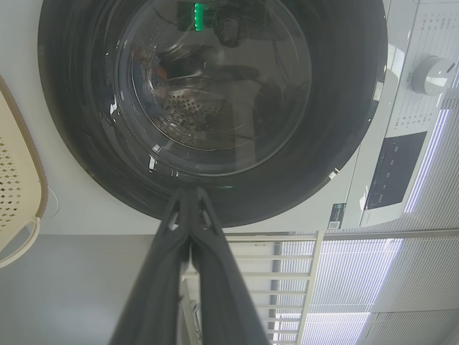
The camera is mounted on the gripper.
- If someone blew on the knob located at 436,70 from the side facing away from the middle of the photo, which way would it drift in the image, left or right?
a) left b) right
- a
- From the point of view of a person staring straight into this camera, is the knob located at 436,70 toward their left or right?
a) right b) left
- b
